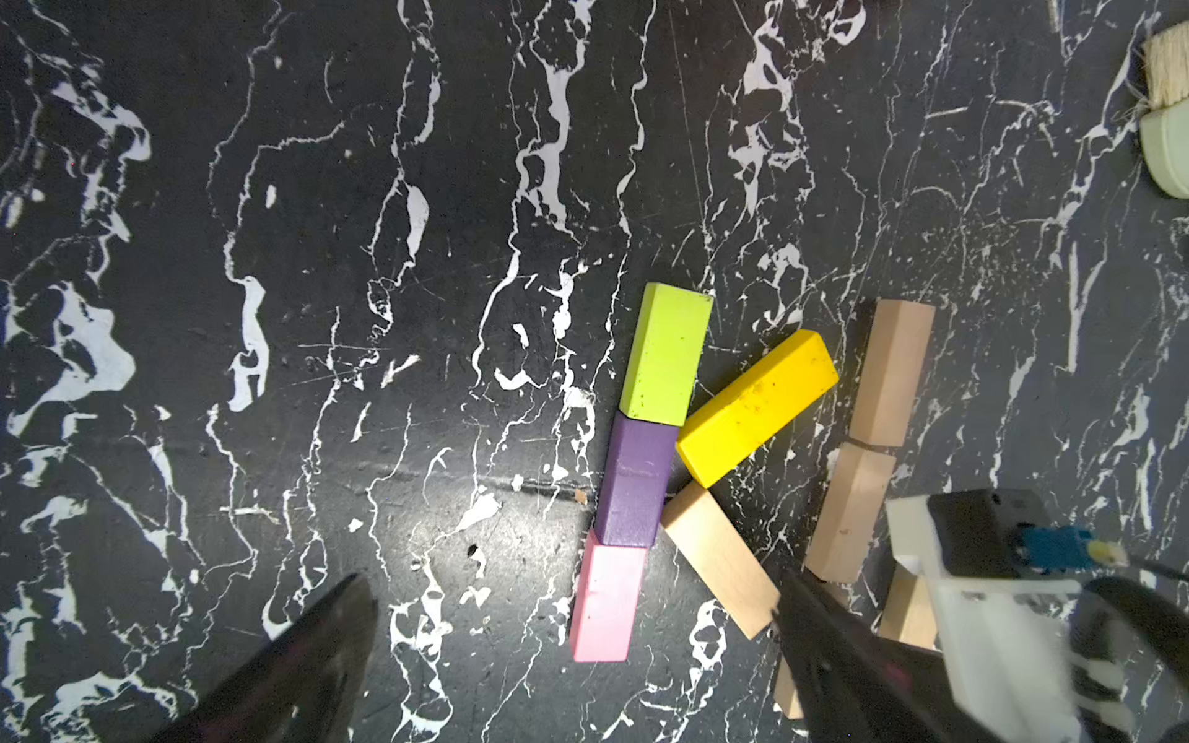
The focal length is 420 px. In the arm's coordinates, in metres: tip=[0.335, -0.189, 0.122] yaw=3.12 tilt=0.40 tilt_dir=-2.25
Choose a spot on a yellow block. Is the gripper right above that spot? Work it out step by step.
Yellow block: pixel (790, 378)
Going straight down, the gripper lands at: (526, 438)
Error right in the image ≈ 0.133 m
Error up in the image ≈ 0.025 m
Image right, in the arm's axes = (cos(yaw), sin(yaw)) = (cos(3.12), sin(3.12)) = (-1.000, 0.022)
Image up, in the arm's axes = (-sin(yaw), cos(yaw)) = (-0.022, -1.000)
Move = error right × image right + error up × image up = 0.133 × (-1.000, 0.022) + 0.025 × (-0.022, -1.000) = (-0.134, -0.022) m
Target = tip + move = (0.335, -0.189) + (-0.134, -0.022) = (0.201, -0.211) m
Distance to move = √((-0.134)² + (-0.022)²) = 0.136 m
Lined up (within 0.02 m)? 0.136 ≥ 0.02, so no
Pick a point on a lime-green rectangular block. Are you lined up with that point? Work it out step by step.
Lime-green rectangular block: pixel (675, 311)
Going straight down, the gripper lands at: (526, 438)
Error right in the image ≈ 0.068 m
Error up in the image ≈ 0.057 m
Image right, in the arm's axes = (cos(yaw), sin(yaw)) = (cos(3.12), sin(3.12)) = (-1.000, 0.022)
Image up, in the arm's axes = (-sin(yaw), cos(yaw)) = (-0.022, -1.000)
Move = error right × image right + error up × image up = 0.068 × (-1.000, 0.022) + 0.057 × (-0.022, -1.000) = (-0.069, -0.056) m
Target = tip + move = (0.335, -0.189) + (-0.069, -0.056) = (0.266, -0.245) m
Distance to move = √((-0.069)² + (-0.056)²) = 0.089 m
Lined up (within 0.02 m)? 0.089 ≥ 0.02, so no
